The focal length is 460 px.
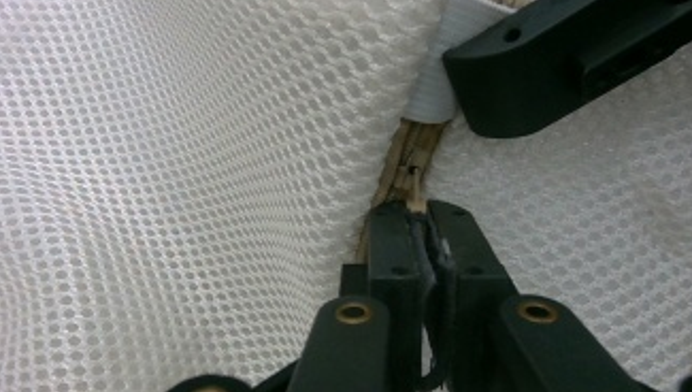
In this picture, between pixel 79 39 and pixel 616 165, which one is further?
pixel 79 39

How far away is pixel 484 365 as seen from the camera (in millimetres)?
74

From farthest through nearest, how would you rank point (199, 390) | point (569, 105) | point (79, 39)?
point (79, 39), point (569, 105), point (199, 390)

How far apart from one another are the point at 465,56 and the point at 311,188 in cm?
5.6

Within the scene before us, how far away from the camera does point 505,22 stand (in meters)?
0.105

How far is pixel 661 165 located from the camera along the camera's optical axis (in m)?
0.121

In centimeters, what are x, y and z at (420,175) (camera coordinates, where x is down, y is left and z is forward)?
(-0.5, -2.0, 12.4)

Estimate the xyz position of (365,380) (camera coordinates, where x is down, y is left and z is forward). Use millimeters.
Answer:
(23, -2, 56)

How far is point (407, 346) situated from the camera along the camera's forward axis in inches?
3.00

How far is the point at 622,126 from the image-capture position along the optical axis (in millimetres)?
123

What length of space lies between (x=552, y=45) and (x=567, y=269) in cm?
6.7

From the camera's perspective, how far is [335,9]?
115 mm

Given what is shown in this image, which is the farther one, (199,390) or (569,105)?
(569,105)

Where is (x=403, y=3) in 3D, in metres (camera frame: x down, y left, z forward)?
(-0.045, -0.013, 0.107)

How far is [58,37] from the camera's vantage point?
184 millimetres

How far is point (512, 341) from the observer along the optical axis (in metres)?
0.061

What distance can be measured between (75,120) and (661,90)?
19.5 cm

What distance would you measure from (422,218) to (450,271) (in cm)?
3.4

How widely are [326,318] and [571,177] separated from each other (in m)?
0.094

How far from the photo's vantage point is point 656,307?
127 mm

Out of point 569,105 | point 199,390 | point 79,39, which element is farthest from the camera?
point 79,39

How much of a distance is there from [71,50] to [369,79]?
0.131m

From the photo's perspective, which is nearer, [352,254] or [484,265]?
[484,265]
